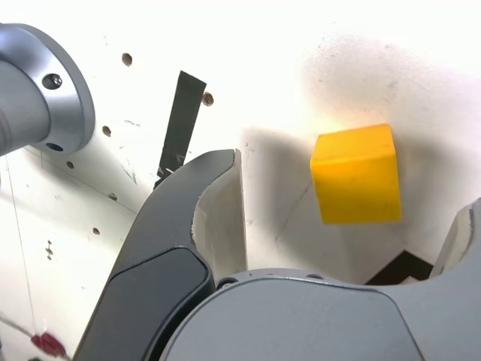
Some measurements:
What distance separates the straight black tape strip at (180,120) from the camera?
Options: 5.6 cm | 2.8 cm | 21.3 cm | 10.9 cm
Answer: 21.3 cm
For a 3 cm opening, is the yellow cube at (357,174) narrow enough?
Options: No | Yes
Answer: No
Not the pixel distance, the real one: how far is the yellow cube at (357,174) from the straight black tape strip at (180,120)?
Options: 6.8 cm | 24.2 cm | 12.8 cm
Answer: 12.8 cm
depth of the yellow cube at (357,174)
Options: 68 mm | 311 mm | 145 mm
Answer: 145 mm
